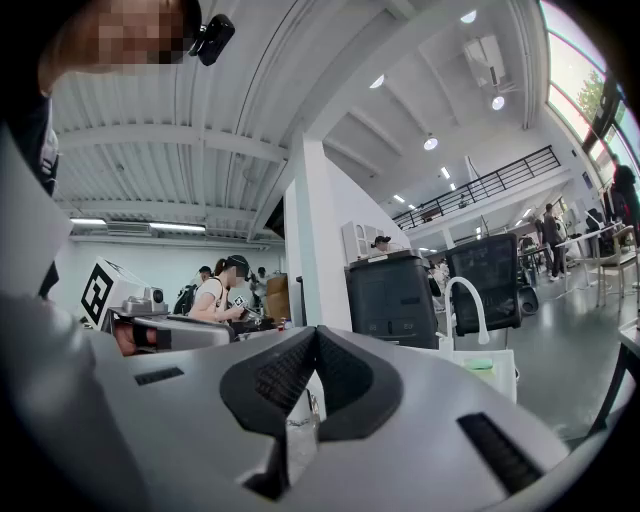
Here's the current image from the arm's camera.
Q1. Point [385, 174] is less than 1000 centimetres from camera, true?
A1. yes

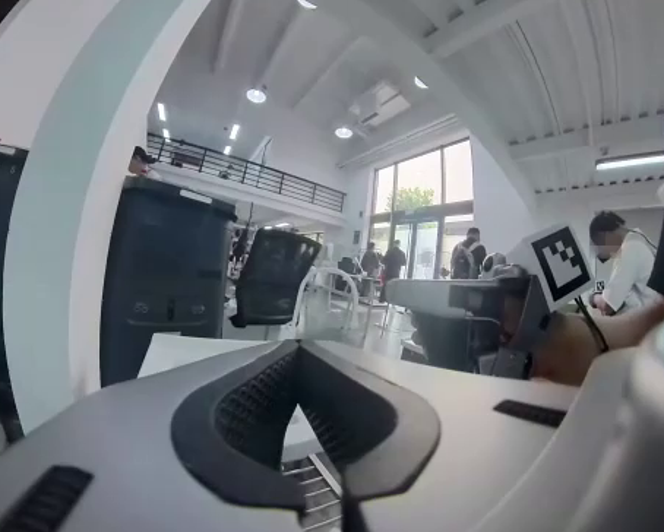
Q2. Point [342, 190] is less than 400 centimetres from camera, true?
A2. no

